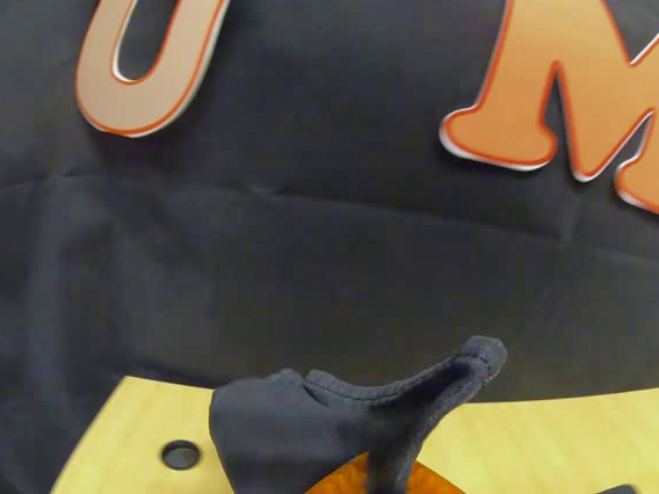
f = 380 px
In this photo, does the black cloth wall @ (339, 255) lie less than 200 mm from the point the shot was taken from? Yes or no?
Answer: no
Who is nearer to the camera, the surface at (285, 116) or the surface at (236, 305)?
Answer: Should be the surface at (285, 116).
What's the depth to the surface at (166, 444)? Give it in millimeters.
Answer: I'd estimate 421 mm.
